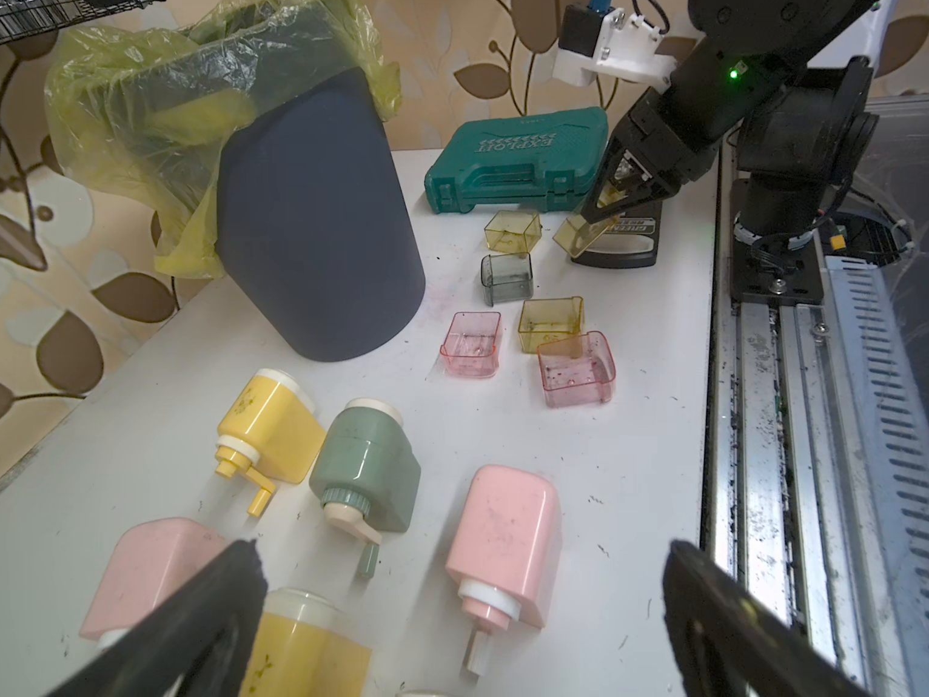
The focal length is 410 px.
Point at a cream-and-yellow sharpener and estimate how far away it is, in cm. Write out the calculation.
Pixel: (271, 435)
Endpoints: (235, 401), (301, 481)
Apparent span = √((301 − 235)² + (481 − 401)²) = 104 px
Actual span ≈ 8.9 cm
Depth = focal length × actual span / apparent span = 410 × 8.9 / 104 = 35.1 cm
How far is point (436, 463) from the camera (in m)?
0.35
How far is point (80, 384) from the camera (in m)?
0.55
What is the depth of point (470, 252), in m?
0.54
